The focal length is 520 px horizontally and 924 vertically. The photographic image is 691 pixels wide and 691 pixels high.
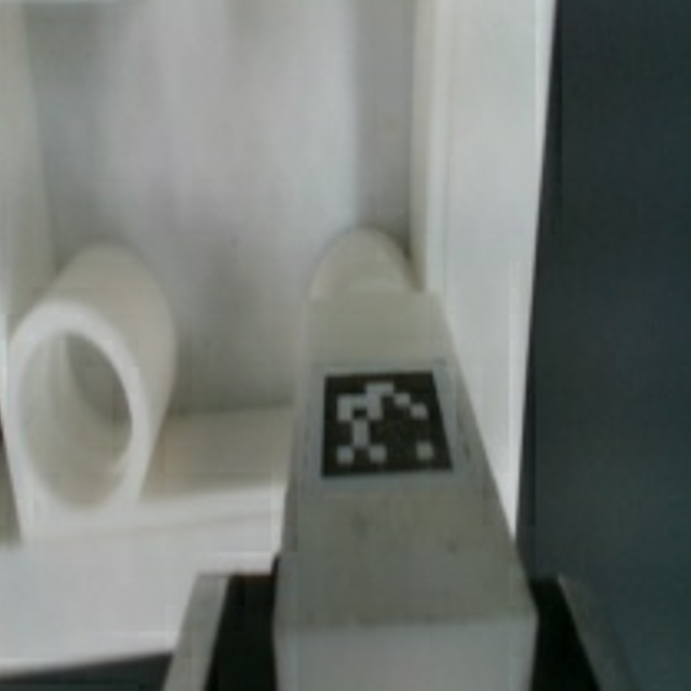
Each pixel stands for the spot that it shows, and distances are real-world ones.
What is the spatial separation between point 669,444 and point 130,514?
15.9cm

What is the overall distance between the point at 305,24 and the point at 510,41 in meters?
0.05

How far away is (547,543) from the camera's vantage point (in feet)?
0.56

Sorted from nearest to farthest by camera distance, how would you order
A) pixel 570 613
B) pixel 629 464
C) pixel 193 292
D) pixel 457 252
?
pixel 570 613
pixel 457 252
pixel 193 292
pixel 629 464

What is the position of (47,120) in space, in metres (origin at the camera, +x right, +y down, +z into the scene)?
(-0.075, -0.032, 0.133)

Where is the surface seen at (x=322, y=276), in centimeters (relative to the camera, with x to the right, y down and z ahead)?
(-0.6, -1.0, 13.8)

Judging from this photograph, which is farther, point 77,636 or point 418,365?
point 77,636

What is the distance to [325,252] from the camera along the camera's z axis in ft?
0.47

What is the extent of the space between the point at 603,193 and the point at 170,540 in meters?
0.13

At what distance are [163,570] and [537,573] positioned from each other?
116 mm

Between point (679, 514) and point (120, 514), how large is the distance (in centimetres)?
16.9

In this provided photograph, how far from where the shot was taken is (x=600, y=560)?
0.17 meters

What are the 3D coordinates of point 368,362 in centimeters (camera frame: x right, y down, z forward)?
(0.4, 0.2, 9.1)

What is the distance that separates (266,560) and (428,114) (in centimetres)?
7.3

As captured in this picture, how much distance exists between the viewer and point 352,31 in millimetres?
131

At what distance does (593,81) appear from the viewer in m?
0.14

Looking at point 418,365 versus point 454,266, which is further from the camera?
point 454,266

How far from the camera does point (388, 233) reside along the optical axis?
0.469ft

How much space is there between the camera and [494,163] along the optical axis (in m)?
0.12

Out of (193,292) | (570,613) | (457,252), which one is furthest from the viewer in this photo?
(193,292)

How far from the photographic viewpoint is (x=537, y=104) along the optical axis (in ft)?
0.37

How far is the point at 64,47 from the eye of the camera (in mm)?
129

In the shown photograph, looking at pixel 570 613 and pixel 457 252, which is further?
pixel 457 252
